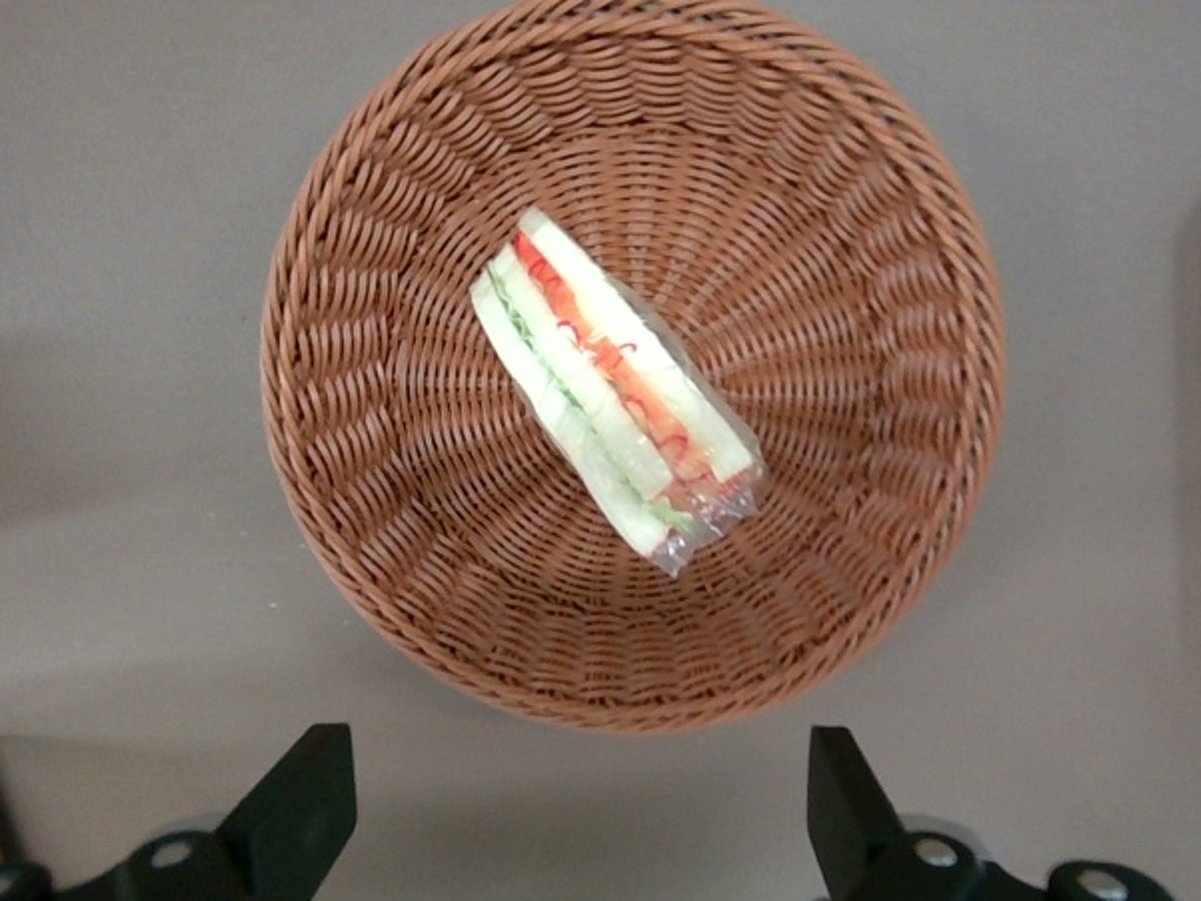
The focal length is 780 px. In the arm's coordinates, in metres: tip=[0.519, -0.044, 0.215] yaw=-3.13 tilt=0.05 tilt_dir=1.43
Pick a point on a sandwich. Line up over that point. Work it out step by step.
Sandwich: pixel (610, 412)
Going straight down, the gripper lands at: (620, 505)
Offset right in the picture ≈ 0.002 m
Offset up in the picture ≈ 0.057 m
Picture right, in the arm's axes = (cos(yaw), sin(yaw)) = (cos(-3.13), sin(-3.13)) = (-1.000, -0.012)
Picture up, in the arm's axes = (-sin(yaw), cos(yaw)) = (0.012, -1.000)
Move = offset right * picture right + offset up * picture up = 0.002 * (-1.000, -0.012) + 0.057 * (0.012, -1.000) = (-0.001, -0.057) m
Target = tip + move = (0.519, -0.044) + (-0.001, -0.057) = (0.518, -0.101) m
Distance to move = sqrt((-0.001)^2 + (-0.057)^2) = 0.057 m
Already lined up (within 0.02 m)? 0.057 >= 0.02, so no
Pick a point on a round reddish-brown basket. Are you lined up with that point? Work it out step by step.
Round reddish-brown basket: pixel (860, 240)
Going straight down, the gripper lands at: (620, 505)
Offset right in the picture ≈ 0.103 m
Offset up in the picture ≈ 0.119 m
Picture right, in the arm's axes = (cos(yaw), sin(yaw)) = (cos(-3.13), sin(-3.13)) = (-1.000, -0.012)
Picture up, in the arm's axes = (-sin(yaw), cos(yaw)) = (0.012, -1.000)
Move = offset right * picture right + offset up * picture up = 0.103 * (-1.000, -0.012) + 0.119 * (0.012, -1.000) = (-0.102, -0.120) m
Target = tip + move = (0.519, -0.044) + (-0.102, -0.120) = (0.417, -0.164) m
Distance to move = sqrt((-0.102)^2 + (-0.120)^2) = 0.157 m
Lined up (within 0.02 m)? 0.157 >= 0.02, so no
